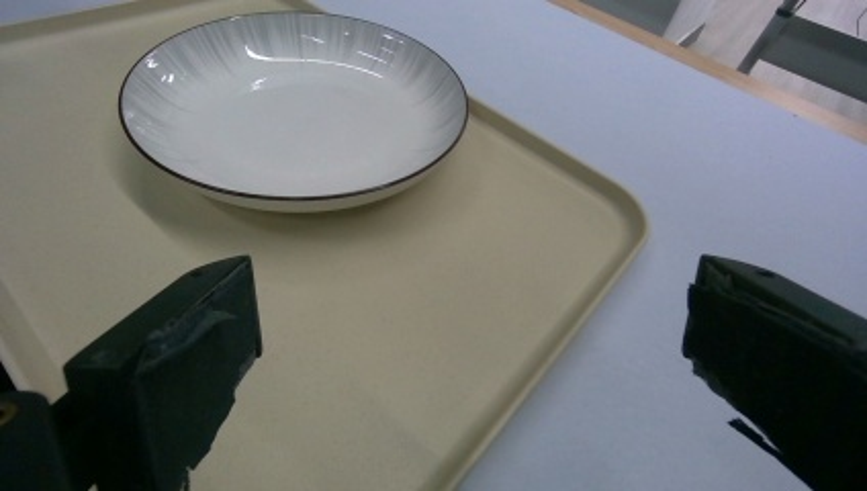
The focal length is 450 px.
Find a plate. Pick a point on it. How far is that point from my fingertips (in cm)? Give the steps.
Where the fingertips would meet: at (467, 271), depth ≈ 11.2 cm
Plate: at (291, 101), depth ≈ 28.0 cm
Forward = object depth - fingertip depth = 28.0 - 11.2 = 16.8 cm
Right of the fingertips ≈ -9.8 cm
Down from the fingertips ≈ -9.7 cm
Total distance = √(forward² + right² + down²) = √(16.8² + (-9.8)² + (-9.7)²) = 21.7 cm
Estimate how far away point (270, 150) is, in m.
0.25
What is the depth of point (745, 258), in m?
0.25
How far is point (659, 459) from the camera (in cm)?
17.1
